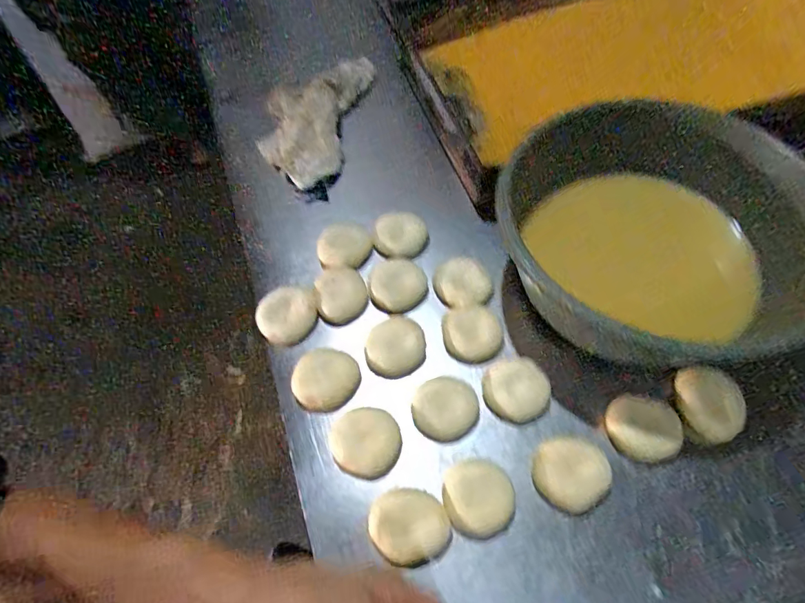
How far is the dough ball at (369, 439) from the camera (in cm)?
44.2
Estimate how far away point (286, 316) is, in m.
0.51
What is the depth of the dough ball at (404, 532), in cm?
40.1
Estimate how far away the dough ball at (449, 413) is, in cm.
44.5
